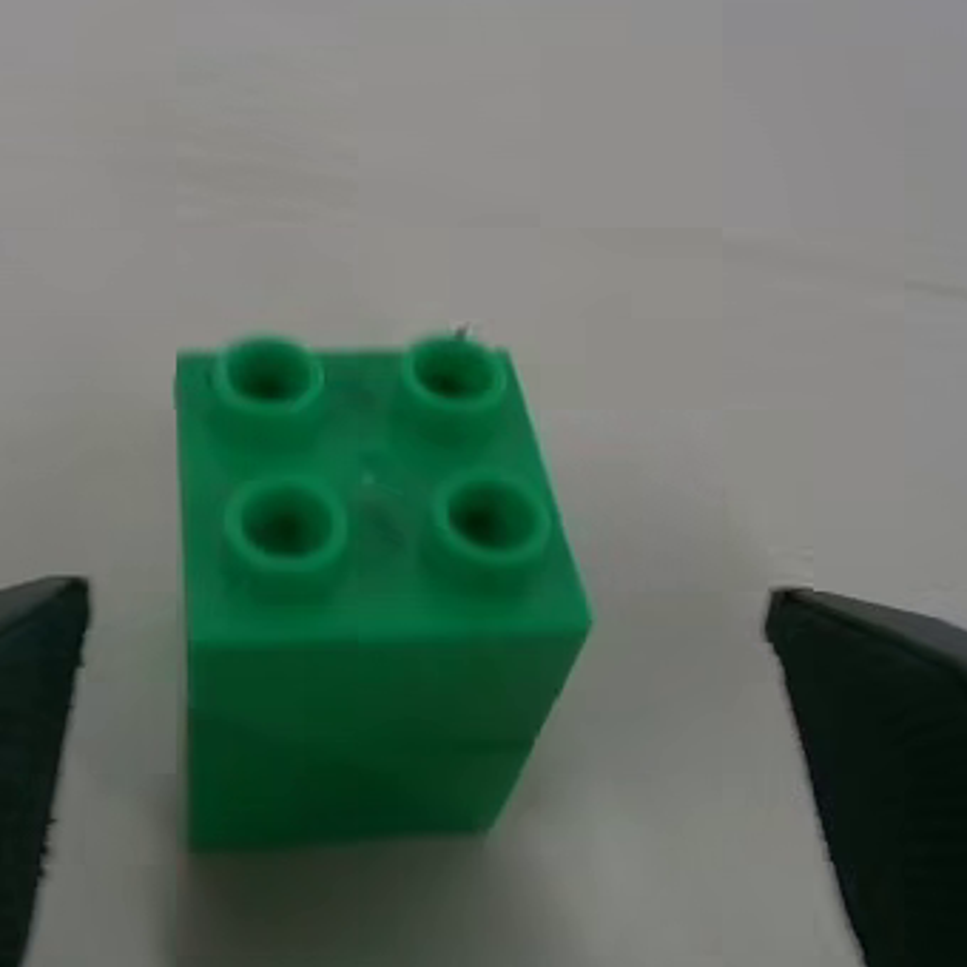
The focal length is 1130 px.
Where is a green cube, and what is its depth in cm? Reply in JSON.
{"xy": [368, 575], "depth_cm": 9.3}
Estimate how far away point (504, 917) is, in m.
0.112
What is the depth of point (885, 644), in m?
0.084
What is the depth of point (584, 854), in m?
0.116
